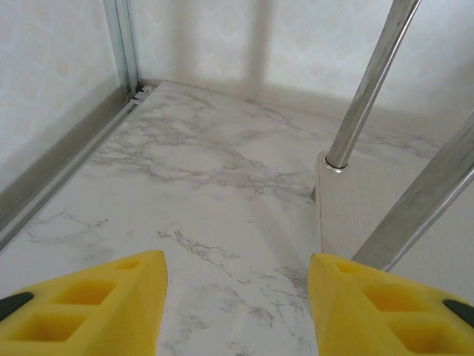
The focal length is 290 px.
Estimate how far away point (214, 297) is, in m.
0.29
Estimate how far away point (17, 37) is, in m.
0.34
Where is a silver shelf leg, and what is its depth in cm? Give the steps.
Location: (370, 81)
Edges: (362, 77), (380, 85)
Apparent size = √((380 - 362)² + (85 - 77)²) = 20 px
Real size ≈ 1.9 cm
Distance from the camera = focal length × real size / apparent size = 290 × 1.9 / 20 = 27.6 cm
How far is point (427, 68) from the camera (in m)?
0.44
